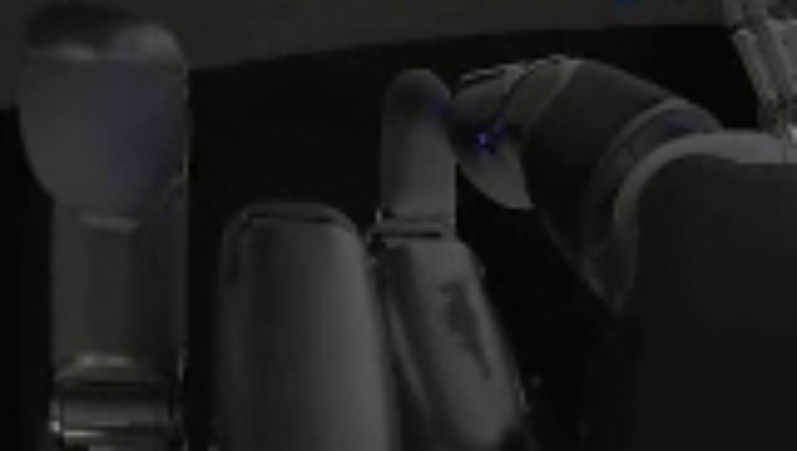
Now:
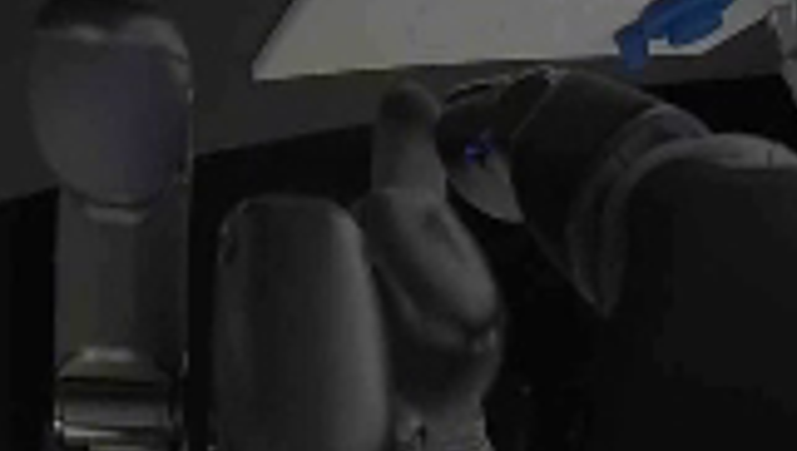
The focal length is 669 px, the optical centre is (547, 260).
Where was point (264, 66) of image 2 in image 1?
out of view
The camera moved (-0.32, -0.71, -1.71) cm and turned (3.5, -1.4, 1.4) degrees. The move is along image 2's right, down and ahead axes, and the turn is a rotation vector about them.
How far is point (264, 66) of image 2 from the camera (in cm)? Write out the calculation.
In image 1: out of view, so can't triangulate
Estimated depth ≈ 25.6 cm
